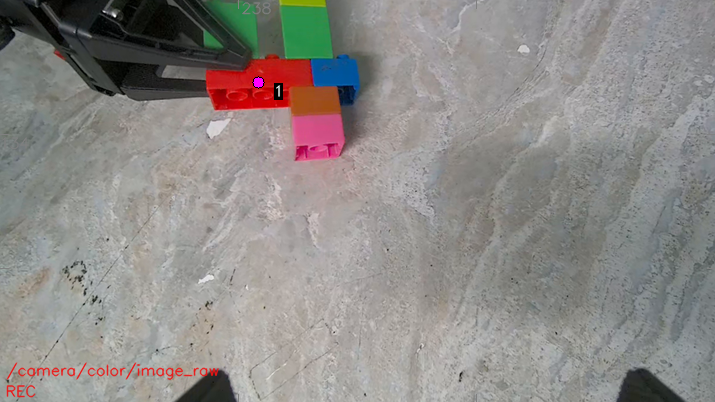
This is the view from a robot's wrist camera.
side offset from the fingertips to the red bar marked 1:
left 10.4 cm
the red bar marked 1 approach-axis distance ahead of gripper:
18.6 cm
